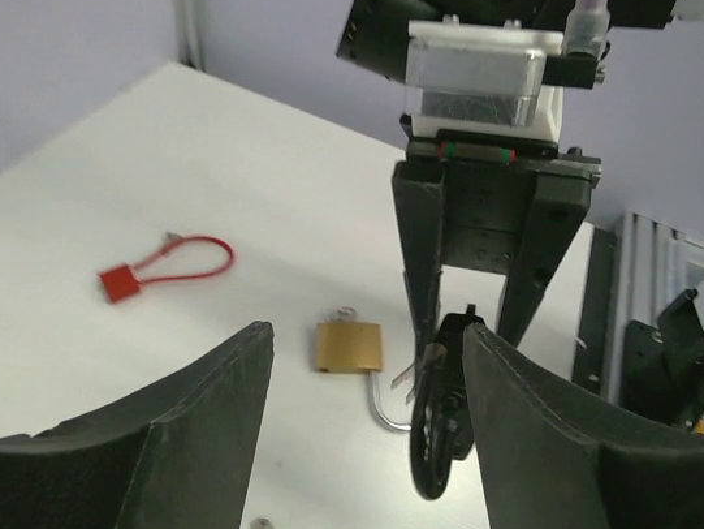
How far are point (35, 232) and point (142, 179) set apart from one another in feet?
0.442

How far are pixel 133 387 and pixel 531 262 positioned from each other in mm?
395

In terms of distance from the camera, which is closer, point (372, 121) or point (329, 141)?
point (329, 141)

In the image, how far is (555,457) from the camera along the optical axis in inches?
2.92

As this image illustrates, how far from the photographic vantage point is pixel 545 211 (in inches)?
7.66

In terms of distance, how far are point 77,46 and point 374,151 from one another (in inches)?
16.00

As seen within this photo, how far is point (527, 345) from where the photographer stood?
558 millimetres

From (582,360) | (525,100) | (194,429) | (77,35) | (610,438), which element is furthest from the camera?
(77,35)

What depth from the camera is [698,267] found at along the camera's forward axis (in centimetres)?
67.7

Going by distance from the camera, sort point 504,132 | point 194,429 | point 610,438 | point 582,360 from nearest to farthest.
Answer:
point 610,438 < point 194,429 < point 504,132 < point 582,360

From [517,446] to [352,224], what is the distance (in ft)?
1.821

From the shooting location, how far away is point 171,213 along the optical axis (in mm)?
615

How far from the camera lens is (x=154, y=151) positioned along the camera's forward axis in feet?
2.231

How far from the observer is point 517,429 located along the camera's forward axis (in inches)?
3.68

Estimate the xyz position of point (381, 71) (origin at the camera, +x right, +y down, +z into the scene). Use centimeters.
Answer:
(1.6, -10.3, 26.9)

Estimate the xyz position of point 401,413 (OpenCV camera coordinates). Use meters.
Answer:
(0.048, 0.144, 0.485)

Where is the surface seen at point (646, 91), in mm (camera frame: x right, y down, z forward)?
(373, -219, 619)

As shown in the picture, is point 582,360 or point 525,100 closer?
point 525,100

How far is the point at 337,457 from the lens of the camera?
45.1cm

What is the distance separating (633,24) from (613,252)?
53.7 centimetres

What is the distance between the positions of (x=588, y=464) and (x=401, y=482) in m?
0.416

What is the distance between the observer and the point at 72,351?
0.486m

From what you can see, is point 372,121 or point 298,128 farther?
point 372,121
